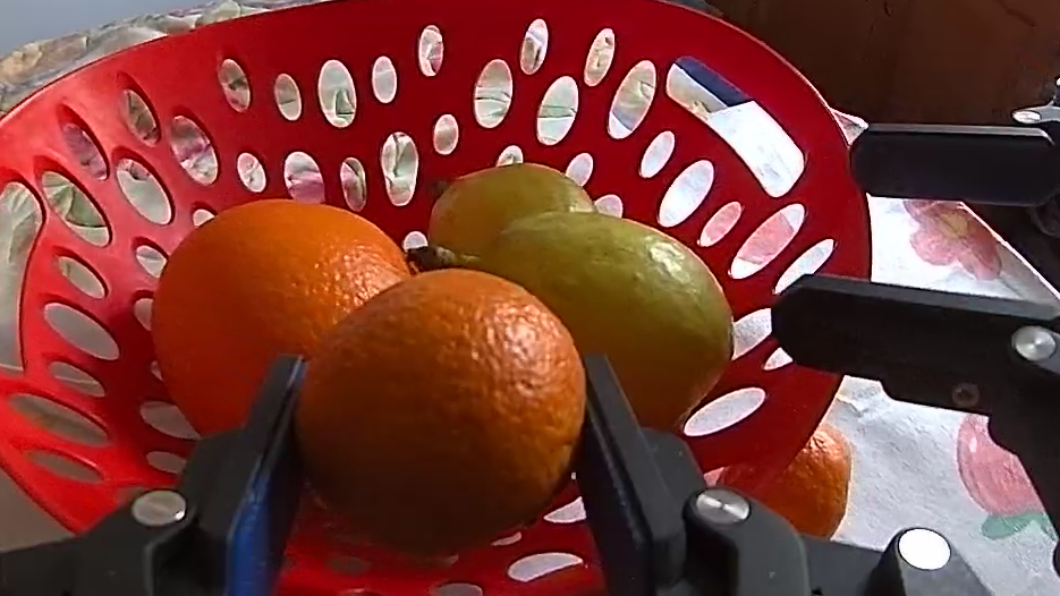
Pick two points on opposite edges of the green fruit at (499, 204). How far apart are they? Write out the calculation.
Real size ≈ 5.0 cm
Endpoints: (427, 233), (567, 177)
Size in the image = √((567 − 427)² + (233 − 177)²) = 151 px
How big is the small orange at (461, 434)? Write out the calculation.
Real size ≈ 3.8 cm
Endpoints: (358, 310), (530, 516)
Size in the image = √((530 − 358)² + (516 − 310)²) = 268 px
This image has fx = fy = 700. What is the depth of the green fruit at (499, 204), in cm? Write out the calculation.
Depth = focal length × real size ÷ size in the image = 700 × 5.0 ÷ 151 = 23.2 cm
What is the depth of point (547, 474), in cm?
9.0
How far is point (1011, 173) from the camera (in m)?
0.12
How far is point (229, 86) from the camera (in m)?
0.26
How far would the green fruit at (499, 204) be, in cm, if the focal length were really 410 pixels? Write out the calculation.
Depth = focal length × real size ÷ size in the image = 410 × 5.0 ÷ 151 = 13.6 cm
